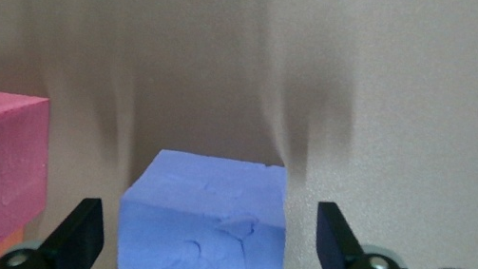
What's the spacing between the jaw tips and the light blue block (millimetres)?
47mm
